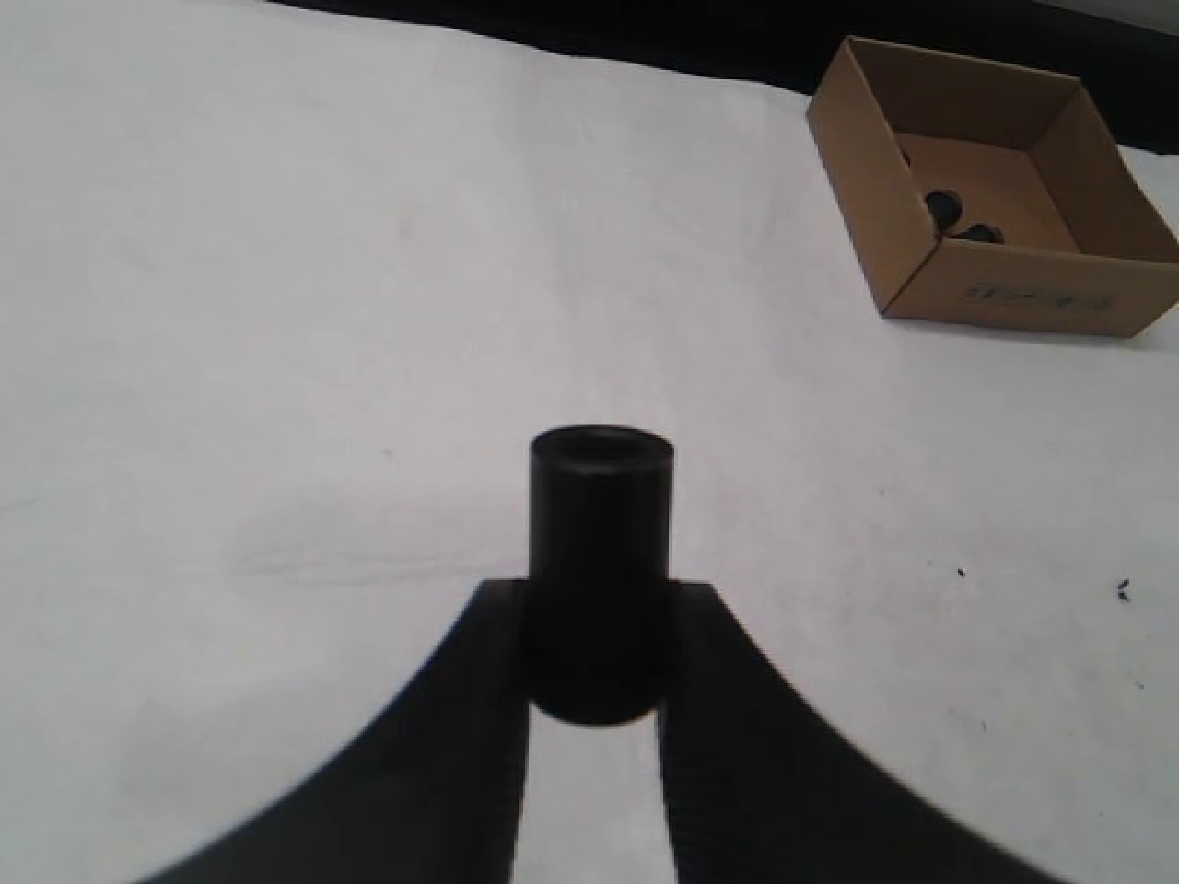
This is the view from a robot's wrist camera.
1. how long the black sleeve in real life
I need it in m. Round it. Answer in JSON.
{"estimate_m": 0.04}
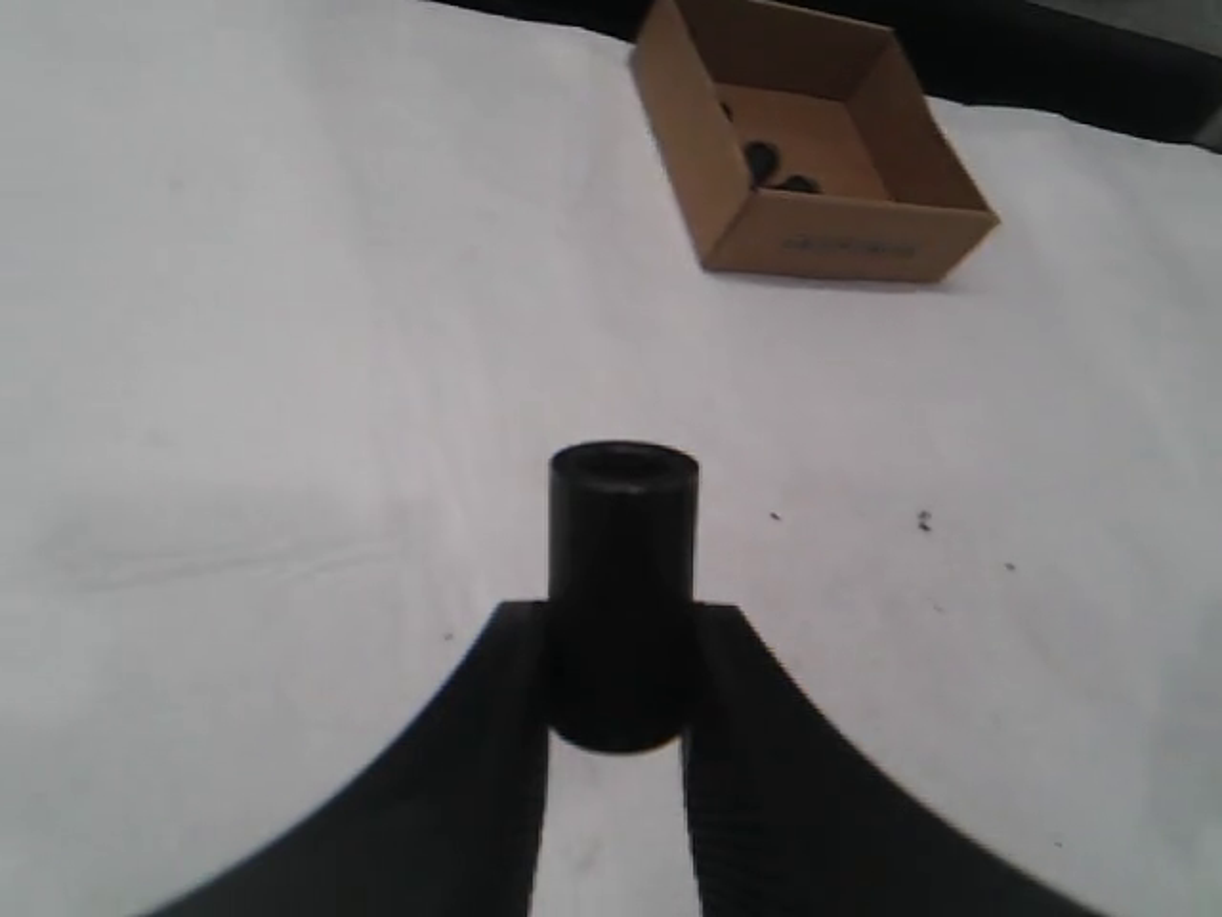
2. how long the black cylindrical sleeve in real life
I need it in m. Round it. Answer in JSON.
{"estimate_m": 0.04}
